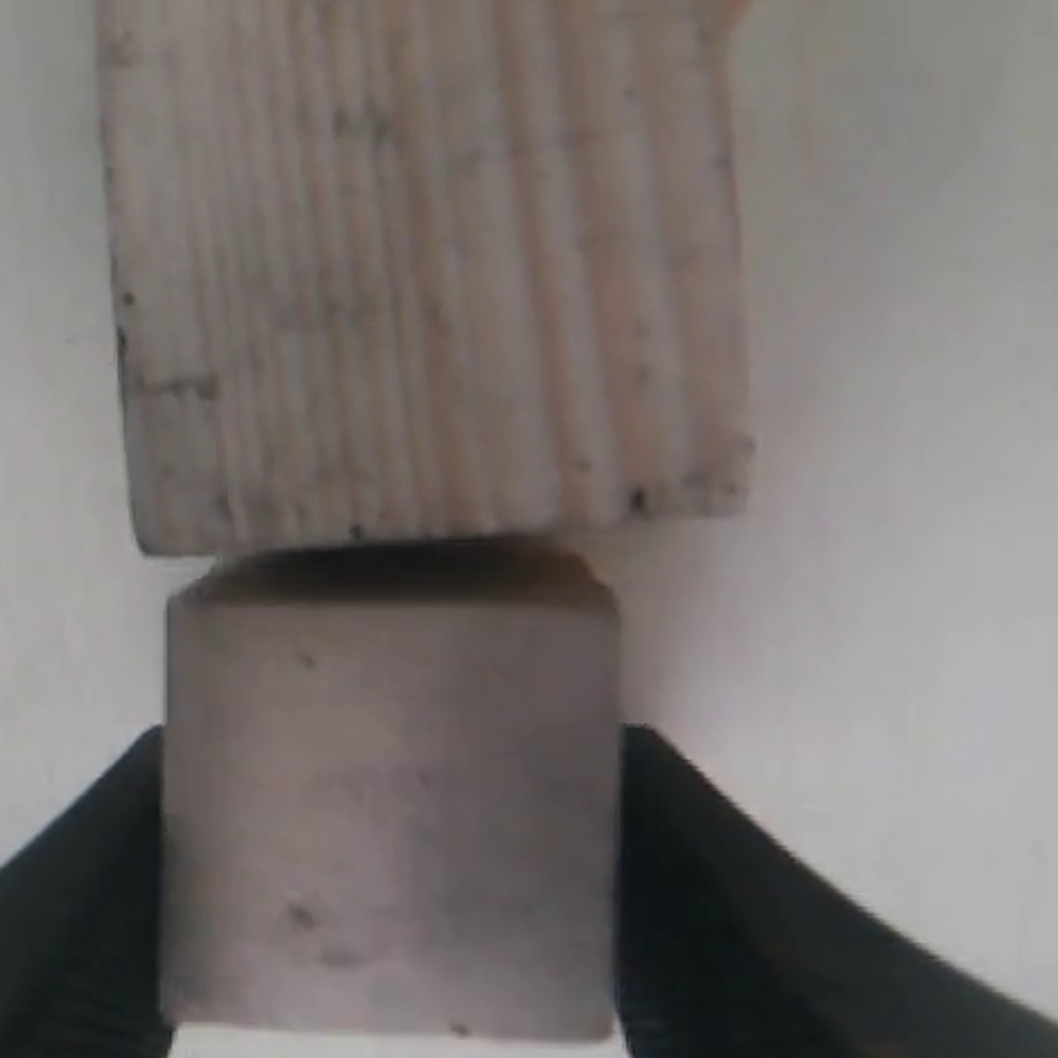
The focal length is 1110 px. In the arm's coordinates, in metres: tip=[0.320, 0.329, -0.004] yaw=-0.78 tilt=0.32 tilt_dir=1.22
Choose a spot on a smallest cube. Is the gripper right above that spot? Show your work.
Smallest cube: at (389, 801)
Where the gripper would land: (391, 794)
Error right in the image ~ 0.003 m
Error up in the image ~ 0.008 m
Image right, in the arm's axes = (cos(yaw), sin(yaw)) = (cos(-0.78), sin(-0.78)) = (0.711, -0.703)
Image up, in the arm's axes = (-sin(yaw), cos(yaw)) = (0.703, 0.711)
Move = error right * image right + error up * image up = 0.003 * (0.711, -0.703) + 0.008 * (0.703, 0.711) = (0.008, 0.004) m
Target = tip + move = (0.320, 0.329) + (0.008, 0.004) = (0.328, 0.333) m
Distance to move = sqrt(0.008**2 + 0.004**2) = 0.009 m
Lined up (within 0.02 m)? 0.009 < 0.02, so yes
